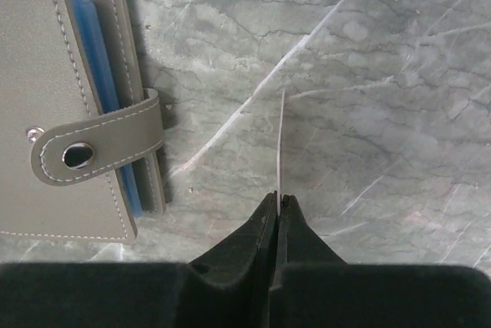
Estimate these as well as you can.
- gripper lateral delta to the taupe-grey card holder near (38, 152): left by 72 millimeters
